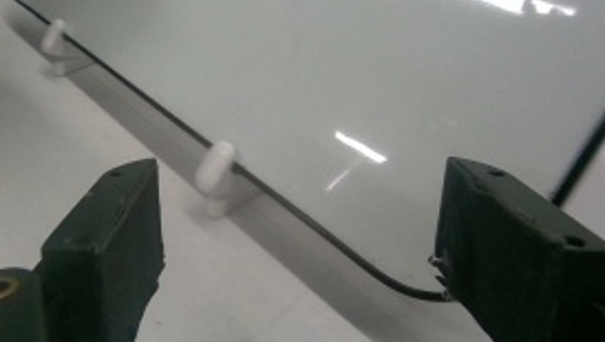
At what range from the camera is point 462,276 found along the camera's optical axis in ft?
0.310

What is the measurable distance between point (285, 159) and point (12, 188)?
0.143 m

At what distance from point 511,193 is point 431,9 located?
9.7cm

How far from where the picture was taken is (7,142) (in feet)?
0.823

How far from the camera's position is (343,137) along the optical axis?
177 mm

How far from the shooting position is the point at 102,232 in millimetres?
70

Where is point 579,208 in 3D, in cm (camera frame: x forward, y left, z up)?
(22.8, -12.4, -1.7)

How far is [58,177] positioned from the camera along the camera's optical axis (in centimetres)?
23.2

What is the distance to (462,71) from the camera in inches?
6.18

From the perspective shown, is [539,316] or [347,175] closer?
[539,316]

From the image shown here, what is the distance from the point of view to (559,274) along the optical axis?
7.1cm

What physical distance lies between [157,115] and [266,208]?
96 millimetres

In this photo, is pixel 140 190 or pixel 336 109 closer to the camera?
pixel 140 190

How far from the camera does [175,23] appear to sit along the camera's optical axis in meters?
0.229

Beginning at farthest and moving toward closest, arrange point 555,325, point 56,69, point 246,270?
point 56,69 > point 246,270 > point 555,325

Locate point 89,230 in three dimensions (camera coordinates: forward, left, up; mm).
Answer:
(70, 32, -9)

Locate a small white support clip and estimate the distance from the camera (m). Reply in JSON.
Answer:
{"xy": [217, 171], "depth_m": 0.197}

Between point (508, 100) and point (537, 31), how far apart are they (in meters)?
0.021
